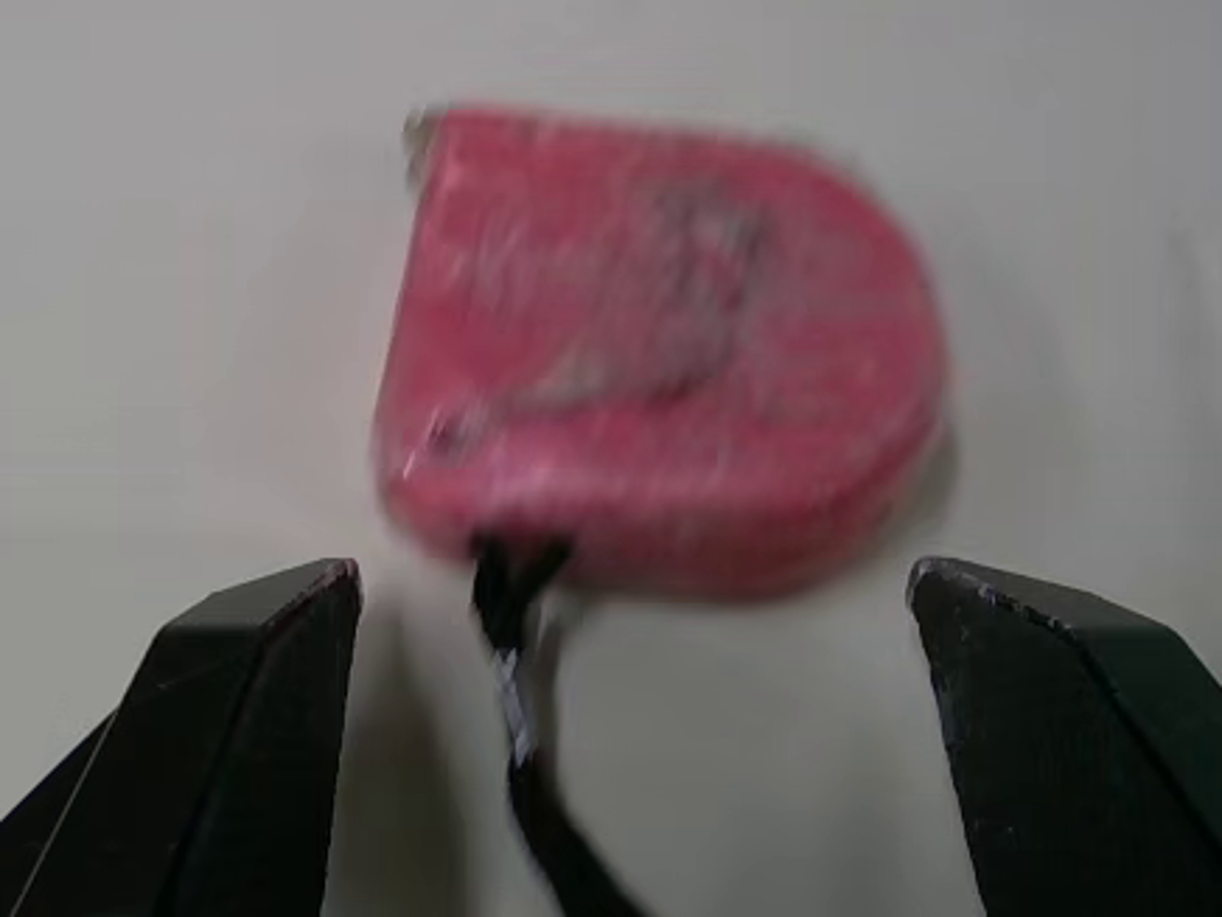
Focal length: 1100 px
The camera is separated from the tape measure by 11.4 centimetres.
